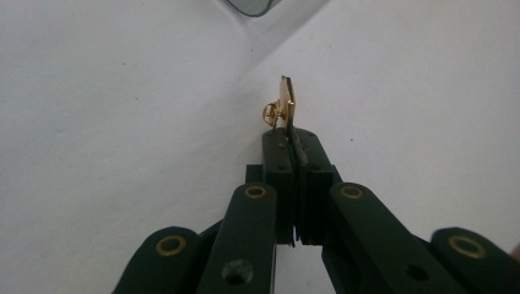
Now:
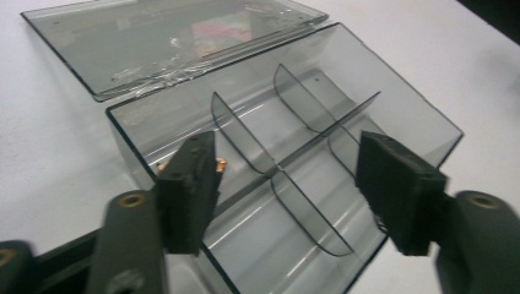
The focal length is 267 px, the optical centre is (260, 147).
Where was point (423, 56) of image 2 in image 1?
out of view
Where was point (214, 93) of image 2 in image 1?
out of view
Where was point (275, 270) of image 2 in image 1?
out of view
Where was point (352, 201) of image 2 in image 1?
out of view
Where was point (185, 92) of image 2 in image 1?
out of view
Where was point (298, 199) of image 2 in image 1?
out of view
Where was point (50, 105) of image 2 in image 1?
out of view
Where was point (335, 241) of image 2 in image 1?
out of view
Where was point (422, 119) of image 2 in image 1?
out of view
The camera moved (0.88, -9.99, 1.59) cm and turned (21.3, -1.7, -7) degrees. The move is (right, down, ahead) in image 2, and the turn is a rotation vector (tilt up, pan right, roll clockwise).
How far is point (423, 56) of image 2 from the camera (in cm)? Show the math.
Same point in image 1: out of view, so can't triangulate
Depth ≈ 31.7 cm
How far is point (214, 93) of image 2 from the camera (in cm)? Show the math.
Same point in image 1: out of view, so can't triangulate
Depth ≈ 16.4 cm
